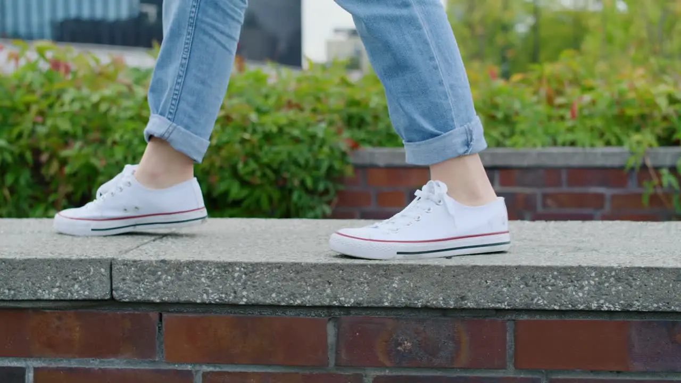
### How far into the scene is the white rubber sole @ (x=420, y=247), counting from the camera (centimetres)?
161.8 centimetres.

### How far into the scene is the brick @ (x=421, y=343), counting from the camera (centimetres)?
155.4 centimetres.

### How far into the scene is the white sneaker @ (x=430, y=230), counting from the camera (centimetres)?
164.2 centimetres.

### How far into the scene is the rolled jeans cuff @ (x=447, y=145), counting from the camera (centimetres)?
163.6 centimetres.

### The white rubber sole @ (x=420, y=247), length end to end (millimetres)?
263 millimetres.

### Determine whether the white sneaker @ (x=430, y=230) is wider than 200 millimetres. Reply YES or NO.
NO.

